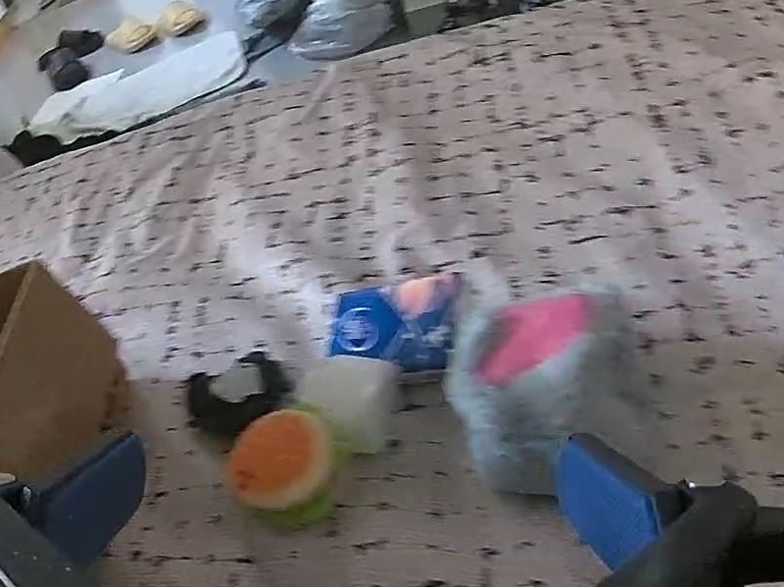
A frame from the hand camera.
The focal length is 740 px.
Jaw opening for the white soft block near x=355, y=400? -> 4.8 cm.
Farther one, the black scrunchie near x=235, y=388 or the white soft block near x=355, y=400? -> The black scrunchie.
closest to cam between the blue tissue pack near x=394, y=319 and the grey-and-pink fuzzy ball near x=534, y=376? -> The grey-and-pink fuzzy ball.
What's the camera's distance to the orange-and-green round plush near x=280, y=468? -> 30.6 cm.
